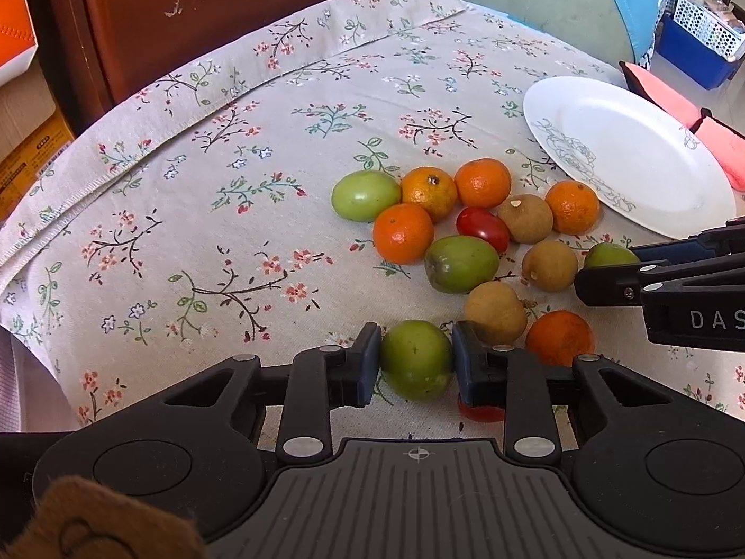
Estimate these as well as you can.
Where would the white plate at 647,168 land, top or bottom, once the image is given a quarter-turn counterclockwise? top
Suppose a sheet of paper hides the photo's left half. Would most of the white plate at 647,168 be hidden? no
